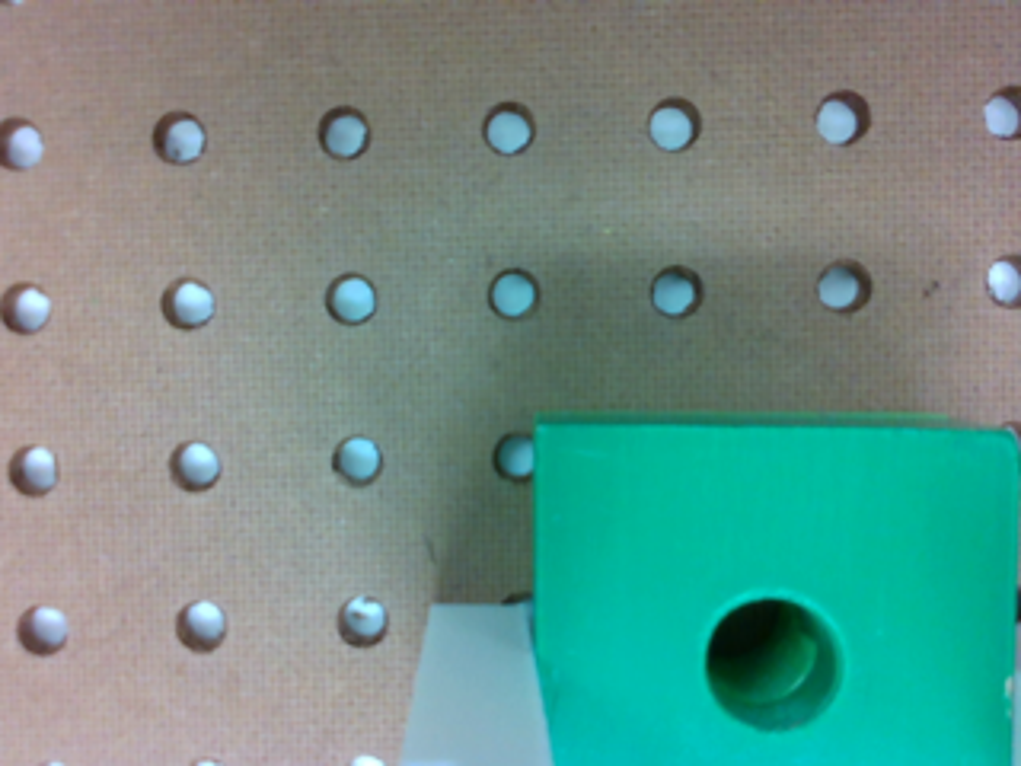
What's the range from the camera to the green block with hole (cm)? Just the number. 12.1
